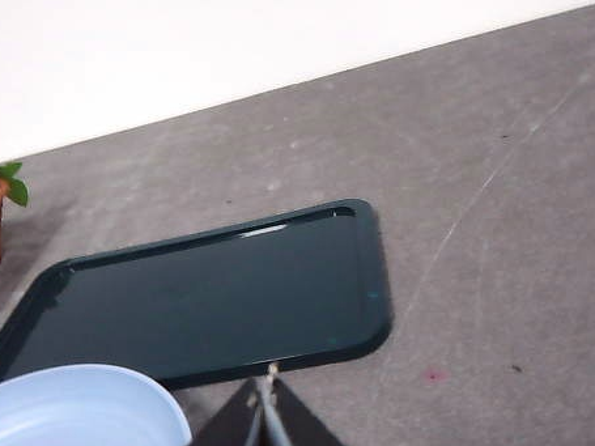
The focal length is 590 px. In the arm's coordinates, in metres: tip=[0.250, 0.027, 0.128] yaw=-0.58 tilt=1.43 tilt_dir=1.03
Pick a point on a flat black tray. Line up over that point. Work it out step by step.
Flat black tray: at (207, 296)
Going straight down, the gripper lands: below the image
Offset right in the image ≈ -0.063 m
Offset up in the image ≈ 0.228 m
Image right, in the arm's axes = (cos(yaw), sin(yaw)) = (cos(-0.58), sin(-0.58)) = (0.836, -0.548)
Image up, in the arm's axes = (-sin(yaw), cos(yaw)) = (0.548, 0.836)
Move = offset right × image right + offset up × image up = -0.063 × (0.836, -0.548) + 0.228 × (0.548, 0.836) = (0.072, 0.225) m
Goal = tip + move = (0.250, 0.027) + (0.072, 0.225) = (0.322, 0.252) m
Length of the move = √(0.072² + 0.225²) = 0.236 m
Lined up already (within 0.02 m)? 0.236 ≥ 0.02, so no
